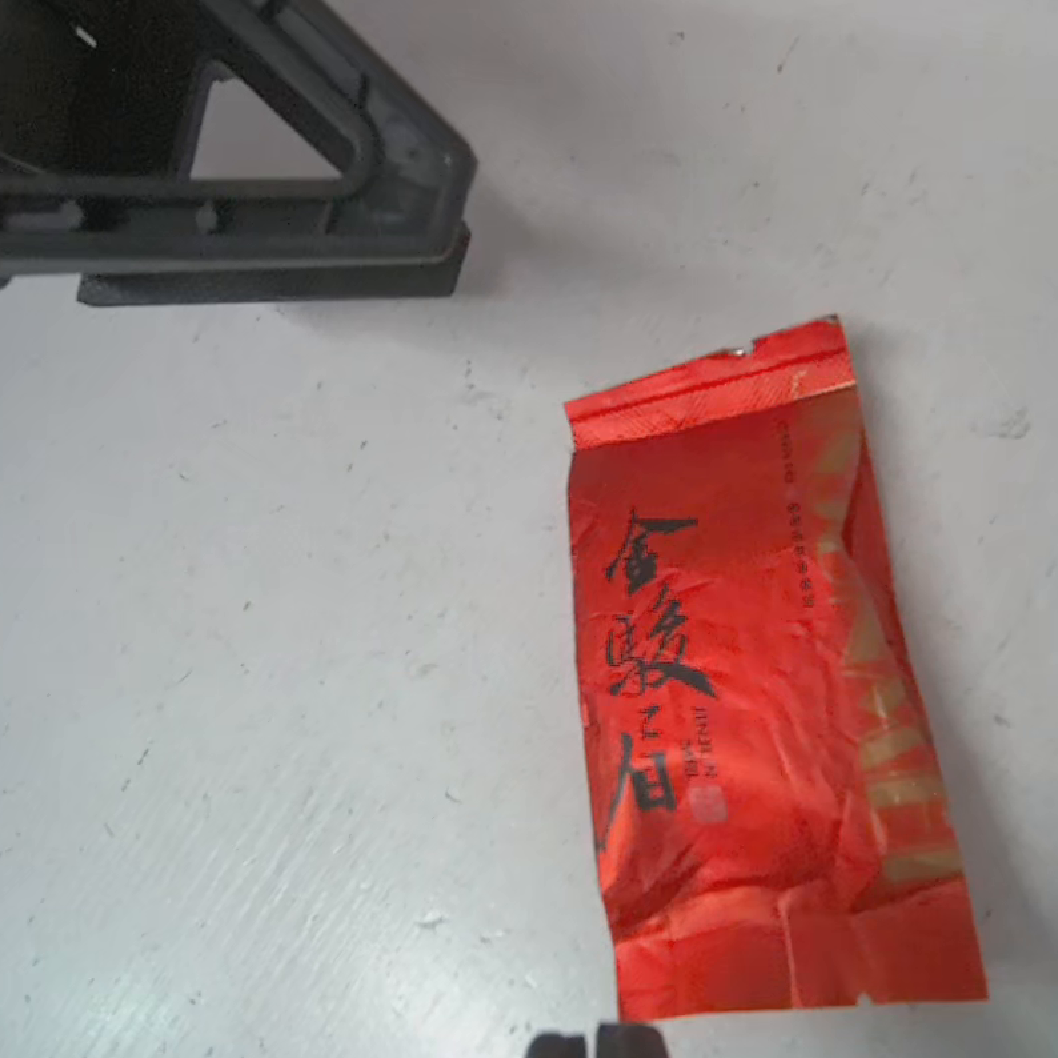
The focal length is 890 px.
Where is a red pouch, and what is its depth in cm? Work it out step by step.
Location: (778, 856)
Endpoints: (583, 712), (906, 658)
Size in the image = sqrt((906 - 583)^2 + (712 - 658)^2) = 327 px
Real size ≈ 5.0 cm
Depth = focal length * real size / size in the image = 890 * 5.0 / 327 = 13.6 cm
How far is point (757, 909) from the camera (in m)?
0.133
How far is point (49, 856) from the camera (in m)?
0.208
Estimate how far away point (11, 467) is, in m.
0.256
